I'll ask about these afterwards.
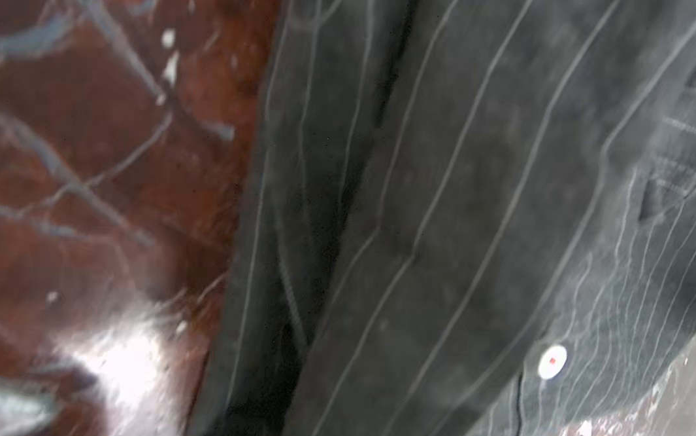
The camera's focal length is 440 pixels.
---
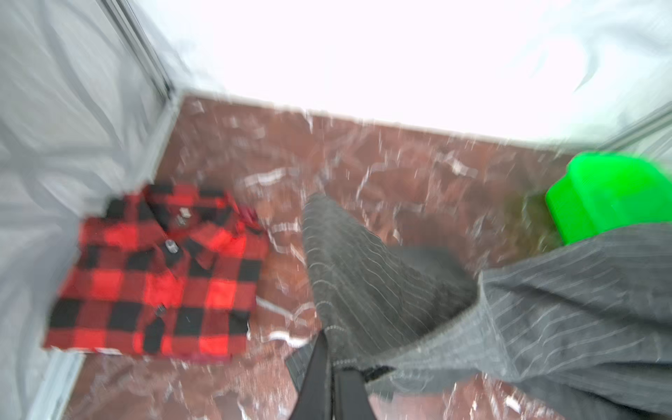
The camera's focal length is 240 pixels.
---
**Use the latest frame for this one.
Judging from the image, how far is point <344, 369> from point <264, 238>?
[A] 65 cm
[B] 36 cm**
[B]

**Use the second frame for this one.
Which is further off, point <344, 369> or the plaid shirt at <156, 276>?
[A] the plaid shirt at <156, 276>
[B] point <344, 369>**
[A]

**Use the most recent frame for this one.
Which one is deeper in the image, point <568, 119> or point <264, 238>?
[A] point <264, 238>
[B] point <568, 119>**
[B]

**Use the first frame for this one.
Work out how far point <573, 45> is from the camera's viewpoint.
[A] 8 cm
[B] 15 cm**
[A]

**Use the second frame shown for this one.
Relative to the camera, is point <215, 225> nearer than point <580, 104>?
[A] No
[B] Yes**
[B]

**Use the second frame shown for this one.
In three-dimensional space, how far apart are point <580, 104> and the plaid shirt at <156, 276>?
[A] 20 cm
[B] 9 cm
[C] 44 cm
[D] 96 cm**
[D]

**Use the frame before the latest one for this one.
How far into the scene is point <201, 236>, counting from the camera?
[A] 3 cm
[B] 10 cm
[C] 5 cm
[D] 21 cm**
[B]

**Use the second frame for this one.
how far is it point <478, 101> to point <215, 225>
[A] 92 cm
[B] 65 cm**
[B]

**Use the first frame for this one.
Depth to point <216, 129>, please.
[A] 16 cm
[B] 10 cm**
[B]

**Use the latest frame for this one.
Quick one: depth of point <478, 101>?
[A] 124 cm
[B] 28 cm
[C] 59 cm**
[C]

